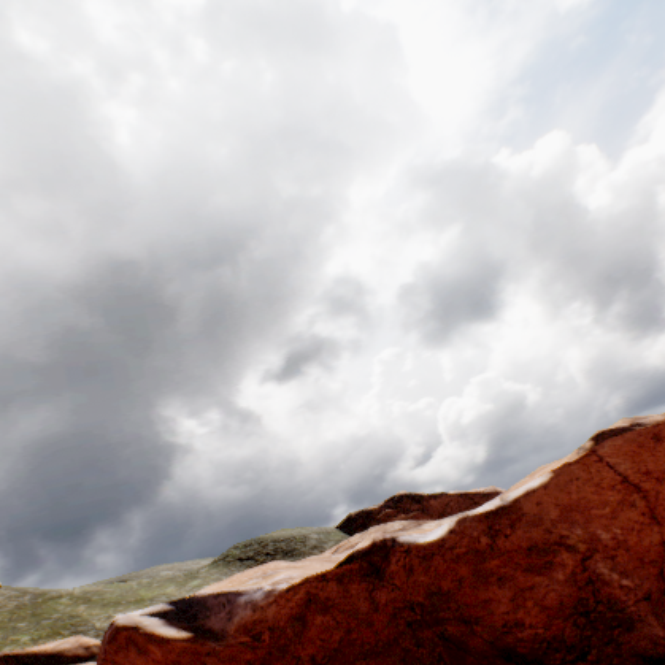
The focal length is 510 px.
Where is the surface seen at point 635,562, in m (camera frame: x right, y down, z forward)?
(9.79, 7.44, 15.40)

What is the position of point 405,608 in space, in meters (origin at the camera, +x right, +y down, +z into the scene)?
(2.56, 9.65, 16.76)

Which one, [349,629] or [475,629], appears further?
[349,629]

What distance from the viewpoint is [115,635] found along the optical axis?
1811cm

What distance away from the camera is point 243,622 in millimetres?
17427

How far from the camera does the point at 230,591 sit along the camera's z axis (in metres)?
18.8

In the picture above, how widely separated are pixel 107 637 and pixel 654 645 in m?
19.1

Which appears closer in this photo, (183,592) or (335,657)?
(335,657)

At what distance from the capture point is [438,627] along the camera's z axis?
16.6 metres

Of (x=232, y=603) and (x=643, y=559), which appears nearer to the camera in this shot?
(x=643, y=559)

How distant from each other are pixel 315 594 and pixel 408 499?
49.2m

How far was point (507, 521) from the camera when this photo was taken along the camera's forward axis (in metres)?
15.6

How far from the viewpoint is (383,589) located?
16.8 meters

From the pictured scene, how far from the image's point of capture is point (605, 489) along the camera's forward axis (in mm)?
16260

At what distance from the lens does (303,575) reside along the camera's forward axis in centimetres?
1894

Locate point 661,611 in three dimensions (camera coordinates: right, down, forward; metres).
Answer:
(10.49, 8.93, 15.06)

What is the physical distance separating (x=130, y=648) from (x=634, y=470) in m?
19.1

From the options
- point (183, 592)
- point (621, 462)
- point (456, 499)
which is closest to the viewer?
point (621, 462)

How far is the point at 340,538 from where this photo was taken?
61.6 meters

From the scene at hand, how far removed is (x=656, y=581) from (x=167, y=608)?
17.7m

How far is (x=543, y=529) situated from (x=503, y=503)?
1399mm

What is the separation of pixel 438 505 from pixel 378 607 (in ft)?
155

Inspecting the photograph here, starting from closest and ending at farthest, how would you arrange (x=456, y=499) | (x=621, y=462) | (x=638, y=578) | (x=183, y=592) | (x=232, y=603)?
(x=638, y=578) → (x=621, y=462) → (x=232, y=603) → (x=183, y=592) → (x=456, y=499)
